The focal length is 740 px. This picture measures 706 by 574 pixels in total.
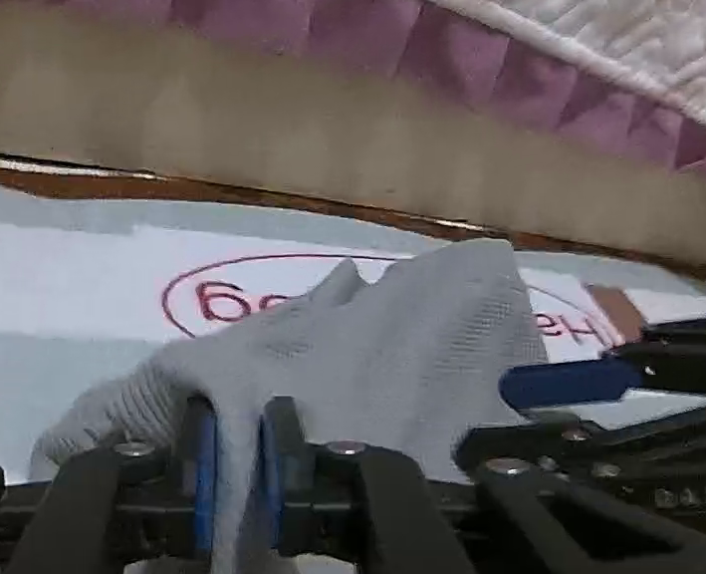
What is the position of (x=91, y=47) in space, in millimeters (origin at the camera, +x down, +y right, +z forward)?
(-110, -118, 310)

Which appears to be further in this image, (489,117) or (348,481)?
(489,117)

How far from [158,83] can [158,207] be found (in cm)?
6.1

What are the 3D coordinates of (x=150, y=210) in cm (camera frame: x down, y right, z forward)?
(-3.6, -9.6, 34.4)

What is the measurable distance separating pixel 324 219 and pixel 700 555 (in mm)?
341

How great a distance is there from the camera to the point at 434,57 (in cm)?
37.2

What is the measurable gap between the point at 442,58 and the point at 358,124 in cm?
5.8

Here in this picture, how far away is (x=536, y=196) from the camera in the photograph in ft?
1.57

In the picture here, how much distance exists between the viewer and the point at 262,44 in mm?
333

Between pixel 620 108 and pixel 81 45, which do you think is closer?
pixel 81 45

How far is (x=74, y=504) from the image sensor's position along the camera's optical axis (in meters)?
0.08

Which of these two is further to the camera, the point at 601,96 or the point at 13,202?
the point at 601,96

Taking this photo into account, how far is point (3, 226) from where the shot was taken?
29.0cm

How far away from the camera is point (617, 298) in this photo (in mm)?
485

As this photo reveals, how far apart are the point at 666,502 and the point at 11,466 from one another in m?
0.20

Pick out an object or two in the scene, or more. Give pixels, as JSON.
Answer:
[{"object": "grey knit garment", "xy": [387, 344]}]

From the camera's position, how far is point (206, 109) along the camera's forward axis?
355mm

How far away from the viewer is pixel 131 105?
1.112 ft
